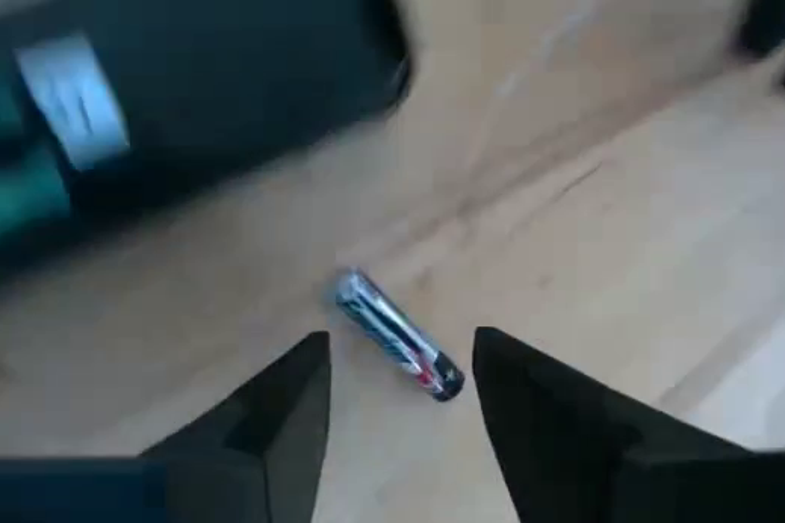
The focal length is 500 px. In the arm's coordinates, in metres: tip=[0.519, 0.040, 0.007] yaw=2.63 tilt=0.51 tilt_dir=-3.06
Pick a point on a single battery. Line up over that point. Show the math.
Single battery: at (397, 355)
Spot straight below the gripper: (394, 351)
Offset right in the image ≈ 0.000 m
Offset up in the image ≈ -0.001 m
Image right, in the arm's axes = (cos(yaw), sin(yaw)) = (cos(2.63), sin(2.63)) = (-0.872, 0.490)
Image up, in the arm's axes = (-sin(yaw), cos(yaw)) = (-0.490, -0.872)
Move = offset right × image right + offset up × image up = 0.000 × (-0.872, 0.490) + (-0.001) × (-0.490, -0.872) = (0.000, 0.001) m
Target = tip + move = (0.519, 0.040) + (0.000, 0.001) = (0.519, 0.041) m
Distance to move = √(0.000² + 0.001²) = 0.001 m
Lined up already (within 0.02 m)? 0.001 < 0.02, so yes
